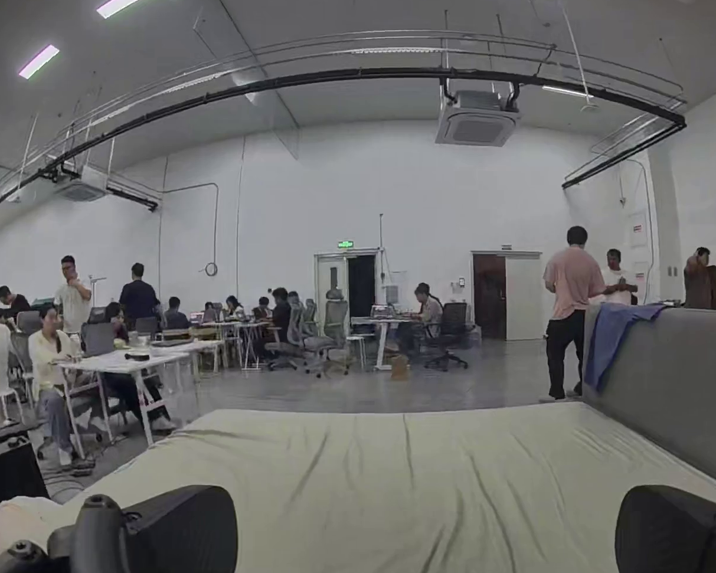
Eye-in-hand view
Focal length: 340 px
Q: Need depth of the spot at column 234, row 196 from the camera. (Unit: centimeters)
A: 809.0 cm
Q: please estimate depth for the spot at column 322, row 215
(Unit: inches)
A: 305.9 in
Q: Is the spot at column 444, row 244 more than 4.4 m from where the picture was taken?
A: yes
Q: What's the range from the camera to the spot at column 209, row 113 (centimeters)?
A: 671.3 cm
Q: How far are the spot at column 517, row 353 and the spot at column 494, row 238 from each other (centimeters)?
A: 284.2 cm
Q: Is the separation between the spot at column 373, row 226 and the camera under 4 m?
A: no
